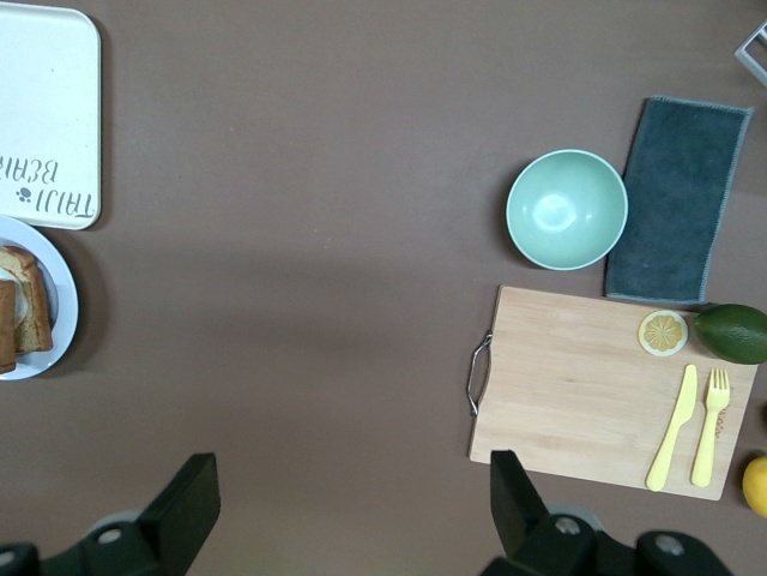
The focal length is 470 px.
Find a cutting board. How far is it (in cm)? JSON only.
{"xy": [601, 390], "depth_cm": 58.5}
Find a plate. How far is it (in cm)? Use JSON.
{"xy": [66, 282], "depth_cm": 58.8}
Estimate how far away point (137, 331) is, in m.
0.63
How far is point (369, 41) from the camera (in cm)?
55.0
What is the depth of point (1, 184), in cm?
60.5
